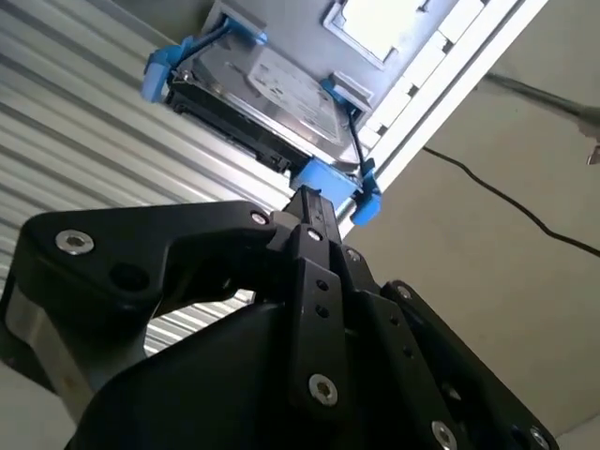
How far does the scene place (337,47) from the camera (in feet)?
0.909

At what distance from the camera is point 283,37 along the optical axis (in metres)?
0.273

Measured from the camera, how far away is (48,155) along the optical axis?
33.5 centimetres

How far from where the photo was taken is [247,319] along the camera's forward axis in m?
0.082

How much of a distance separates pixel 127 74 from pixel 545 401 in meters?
2.414

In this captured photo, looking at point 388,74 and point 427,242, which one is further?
point 427,242

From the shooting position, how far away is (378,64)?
0.280 metres

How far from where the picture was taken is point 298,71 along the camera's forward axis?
0.891 ft

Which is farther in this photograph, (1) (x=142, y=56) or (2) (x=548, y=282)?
(2) (x=548, y=282)

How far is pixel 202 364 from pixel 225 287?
42mm

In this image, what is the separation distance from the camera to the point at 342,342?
79 millimetres

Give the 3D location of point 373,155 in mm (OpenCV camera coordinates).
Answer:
(68, -62, 336)

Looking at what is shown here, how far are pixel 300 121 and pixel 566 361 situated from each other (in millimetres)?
2159

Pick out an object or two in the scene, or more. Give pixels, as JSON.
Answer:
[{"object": "disk", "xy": [273, 88]}, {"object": "floor cable", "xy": [507, 200]}]

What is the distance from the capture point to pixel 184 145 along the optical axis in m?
0.329

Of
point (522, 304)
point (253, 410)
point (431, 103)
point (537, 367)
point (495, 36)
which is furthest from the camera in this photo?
point (537, 367)

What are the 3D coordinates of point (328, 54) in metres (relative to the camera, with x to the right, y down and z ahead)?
(0.023, -0.127, 0.279)

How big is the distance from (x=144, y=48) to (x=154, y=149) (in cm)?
8.4
